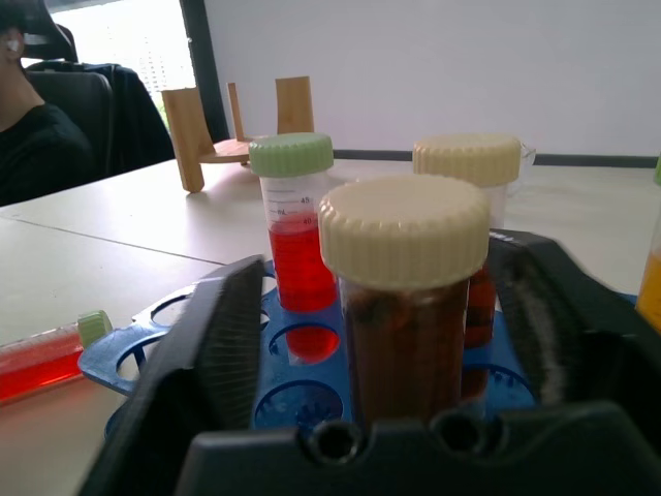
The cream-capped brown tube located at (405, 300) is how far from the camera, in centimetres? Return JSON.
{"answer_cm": 7.8}
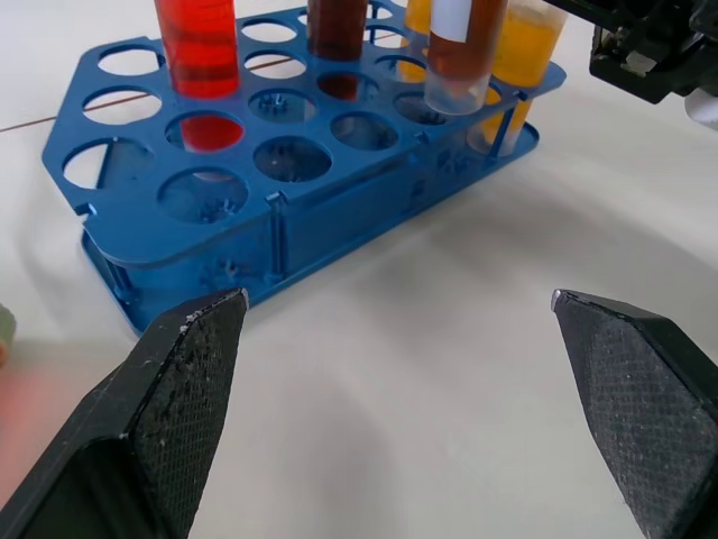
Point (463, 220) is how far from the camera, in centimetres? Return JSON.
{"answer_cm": 22.1}
